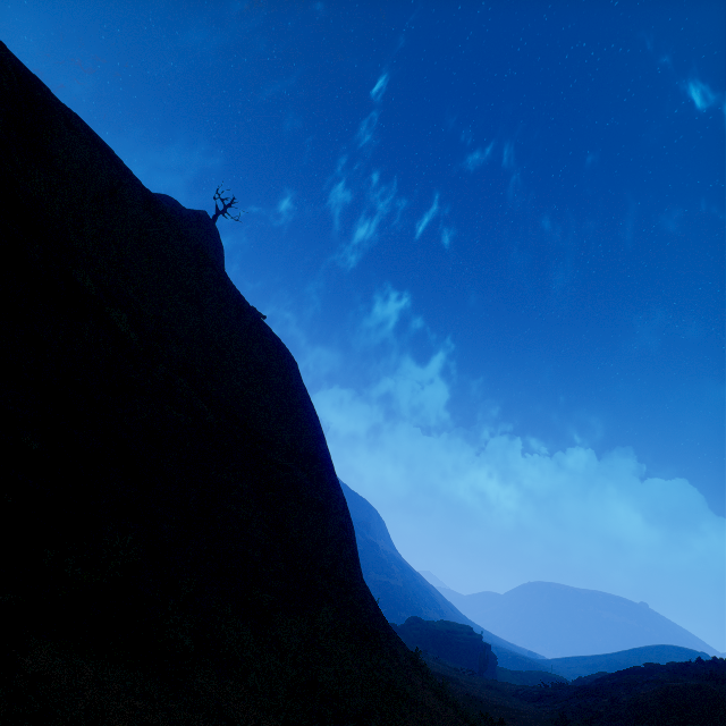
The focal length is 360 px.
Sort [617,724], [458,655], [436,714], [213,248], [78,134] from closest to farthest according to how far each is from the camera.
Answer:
[436,714]
[78,134]
[617,724]
[213,248]
[458,655]

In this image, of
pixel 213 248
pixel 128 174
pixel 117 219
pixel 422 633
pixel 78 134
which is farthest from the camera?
pixel 422 633

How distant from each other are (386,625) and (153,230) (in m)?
15.6

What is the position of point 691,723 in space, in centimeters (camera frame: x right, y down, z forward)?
(1121, 1229, 1239)

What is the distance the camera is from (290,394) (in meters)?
17.6

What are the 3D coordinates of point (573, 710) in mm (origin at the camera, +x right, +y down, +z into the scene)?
(10326, 17061, 17812)

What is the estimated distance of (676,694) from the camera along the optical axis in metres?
13.0

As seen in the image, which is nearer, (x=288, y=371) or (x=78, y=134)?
(x=78, y=134)

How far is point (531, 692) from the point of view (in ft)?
80.9

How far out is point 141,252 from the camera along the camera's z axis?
11578 millimetres

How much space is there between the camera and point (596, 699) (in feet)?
59.5

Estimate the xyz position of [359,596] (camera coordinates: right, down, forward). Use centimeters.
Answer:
(-13, 787, 1225)

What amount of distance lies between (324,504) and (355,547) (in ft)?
8.67

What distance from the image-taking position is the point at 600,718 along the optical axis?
53.2ft

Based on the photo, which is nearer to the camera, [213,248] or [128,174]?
[128,174]

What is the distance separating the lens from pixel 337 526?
13.9 metres

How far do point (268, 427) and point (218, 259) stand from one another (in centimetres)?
1462

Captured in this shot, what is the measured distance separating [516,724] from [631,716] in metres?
4.19

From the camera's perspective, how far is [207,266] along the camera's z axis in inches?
606

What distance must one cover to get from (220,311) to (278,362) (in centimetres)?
360

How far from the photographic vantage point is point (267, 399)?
16.1m

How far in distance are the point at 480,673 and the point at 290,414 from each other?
1778 inches

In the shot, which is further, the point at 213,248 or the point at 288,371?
the point at 213,248
